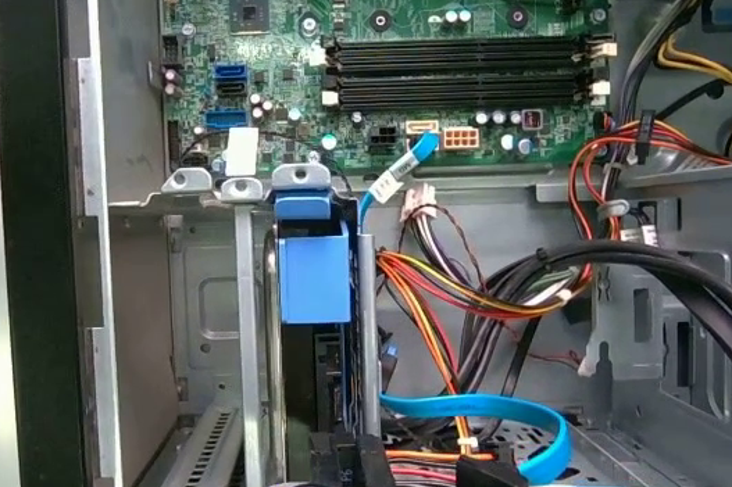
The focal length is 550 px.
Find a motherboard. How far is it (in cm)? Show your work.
Location: (352, 31)
Endpoints: (163, 40), (604, 40)
Span in pixels = 604 - 163 = 441 px
Real span ~ 23.9 cm
Depth = focal length * real span / span in pixels = 550 * 23.9 / 441 = 29.8 cm
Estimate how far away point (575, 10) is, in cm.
30.1
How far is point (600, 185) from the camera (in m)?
0.30
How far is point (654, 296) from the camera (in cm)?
26.5
